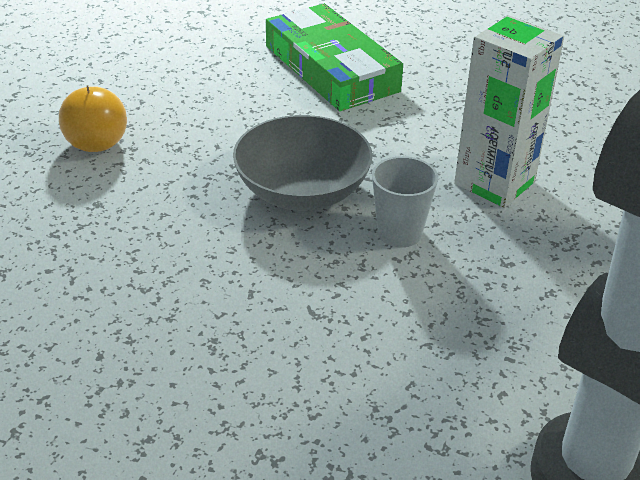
Question: how far away is the spot at pixel (510, 149) from the camera in this shot
Answer: 106.3 centimeters

Question: how far away is the cup located at (403, 209) from the camera in this shot
Answer: 101.2 centimeters

Question: how far away is the bowl located at (302, 161) from the camera in this shot
Answer: 116.6 centimeters

Question: how far away is the spot at pixel (301, 58) from the camera in this shot
Answer: 131.0 centimeters

Question: how far away is the box located at (334, 56) from the camera in this shot
Answer: 128.7 centimeters

